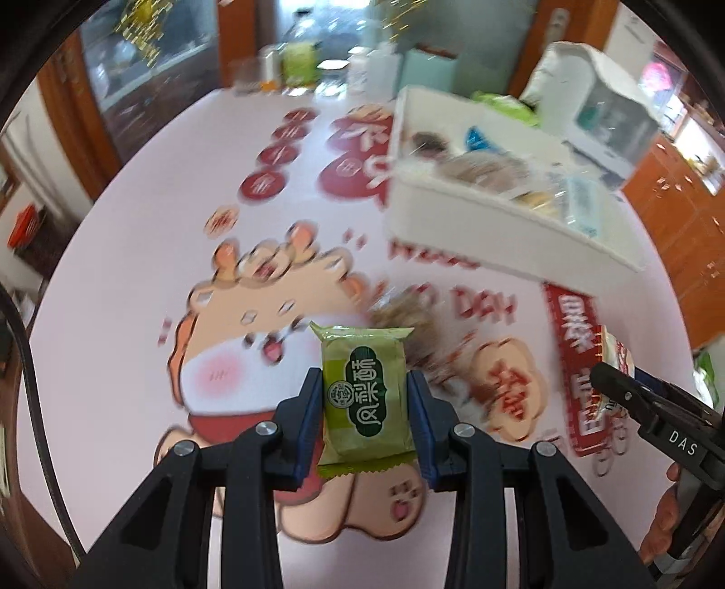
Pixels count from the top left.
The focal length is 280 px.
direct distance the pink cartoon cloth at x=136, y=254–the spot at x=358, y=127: 0.350 m
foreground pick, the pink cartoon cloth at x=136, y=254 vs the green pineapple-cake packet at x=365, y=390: The green pineapple-cake packet
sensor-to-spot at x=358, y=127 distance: 0.362 m
